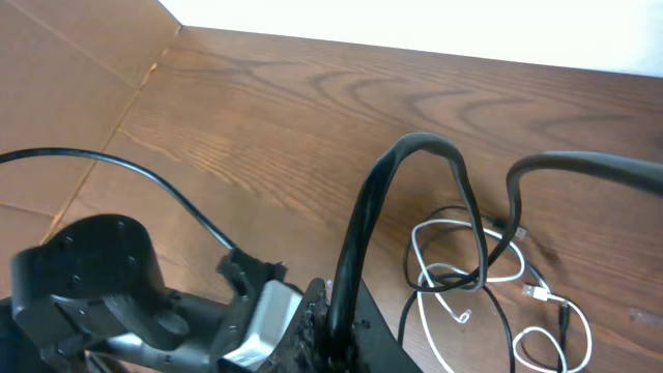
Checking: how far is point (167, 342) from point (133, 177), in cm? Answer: ~66 centimeters
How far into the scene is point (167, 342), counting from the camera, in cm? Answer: ~23 centimeters
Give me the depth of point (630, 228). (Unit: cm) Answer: ~40 centimeters
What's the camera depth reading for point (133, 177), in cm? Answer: ~78 centimeters
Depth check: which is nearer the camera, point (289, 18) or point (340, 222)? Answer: point (340, 222)
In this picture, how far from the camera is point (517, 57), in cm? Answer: ~52 centimeters
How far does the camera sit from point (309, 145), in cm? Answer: ~62 centimeters
